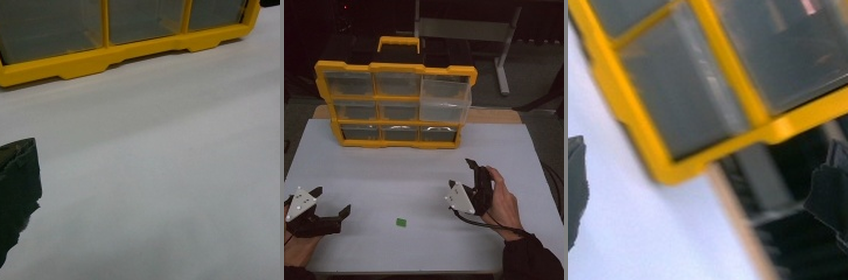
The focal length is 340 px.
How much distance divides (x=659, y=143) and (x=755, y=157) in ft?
5.211

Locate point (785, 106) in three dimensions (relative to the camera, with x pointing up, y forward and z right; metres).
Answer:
(0.026, 0.267, 0.059)

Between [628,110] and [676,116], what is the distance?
4.3 cm

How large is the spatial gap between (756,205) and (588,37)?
1731mm

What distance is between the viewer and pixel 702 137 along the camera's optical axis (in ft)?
0.957

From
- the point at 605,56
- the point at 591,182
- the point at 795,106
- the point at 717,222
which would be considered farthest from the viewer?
the point at 717,222

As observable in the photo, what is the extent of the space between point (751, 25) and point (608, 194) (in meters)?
0.171

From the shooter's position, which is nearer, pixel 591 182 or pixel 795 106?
pixel 591 182

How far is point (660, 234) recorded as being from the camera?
11.52 inches

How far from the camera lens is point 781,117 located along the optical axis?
262mm

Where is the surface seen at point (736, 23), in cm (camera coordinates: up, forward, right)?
(9.0, 26.2, 2.1)

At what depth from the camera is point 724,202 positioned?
0.454 meters

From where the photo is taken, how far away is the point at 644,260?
0.854 ft

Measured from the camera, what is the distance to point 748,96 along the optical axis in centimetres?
26.7

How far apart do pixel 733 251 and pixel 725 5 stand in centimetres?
27.8

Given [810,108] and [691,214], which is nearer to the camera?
[810,108]

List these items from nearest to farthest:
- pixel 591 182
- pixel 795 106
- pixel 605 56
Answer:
pixel 591 182 < pixel 795 106 < pixel 605 56

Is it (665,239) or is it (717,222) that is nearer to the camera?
(665,239)

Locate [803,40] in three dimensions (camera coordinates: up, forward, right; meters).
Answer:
(0.072, 0.252, 0.069)

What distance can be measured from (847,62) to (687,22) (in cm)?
12.1

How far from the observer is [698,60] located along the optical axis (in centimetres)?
26.6

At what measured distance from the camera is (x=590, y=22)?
28.7cm

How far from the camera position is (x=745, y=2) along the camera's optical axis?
0.842ft
